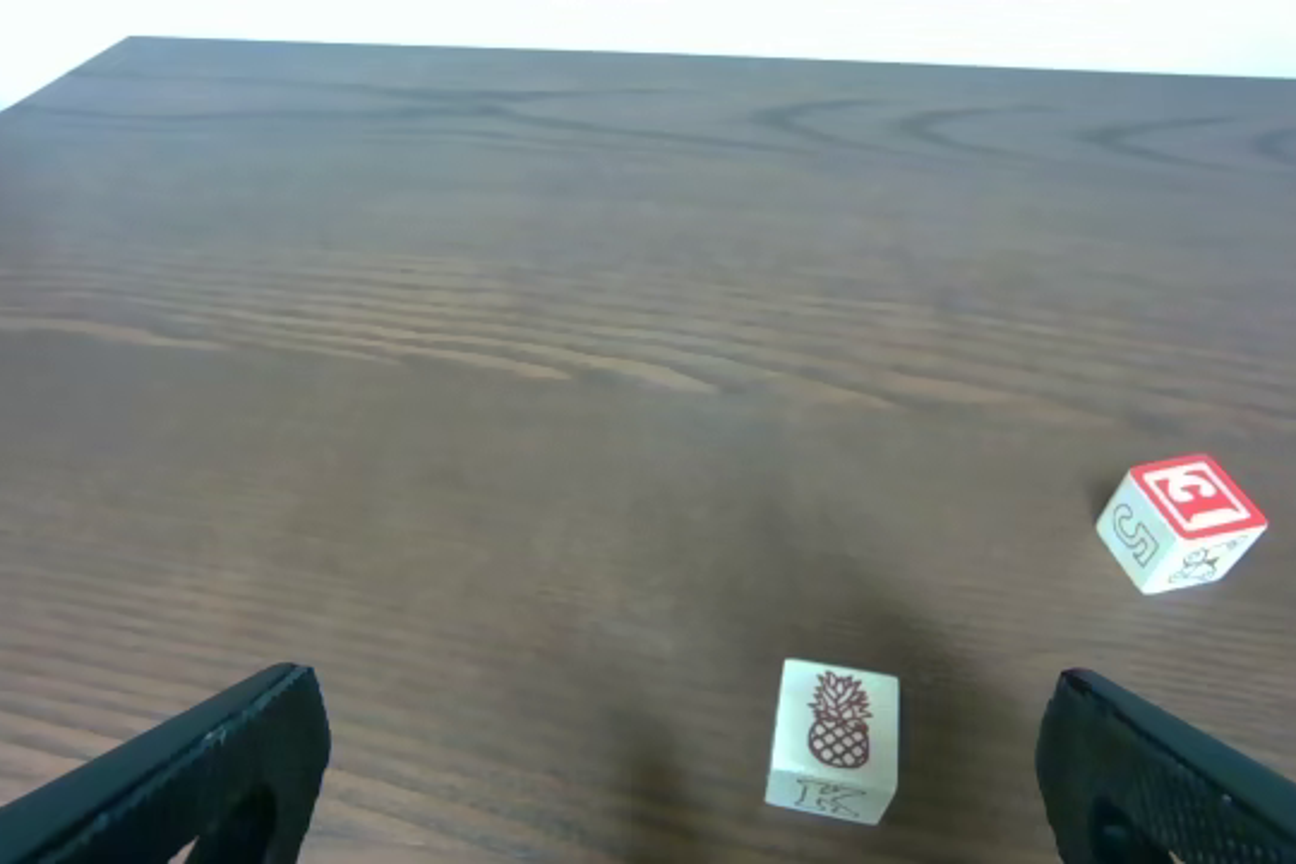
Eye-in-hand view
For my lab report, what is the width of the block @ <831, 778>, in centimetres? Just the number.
3.0

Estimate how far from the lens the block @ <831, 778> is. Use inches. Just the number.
7.4

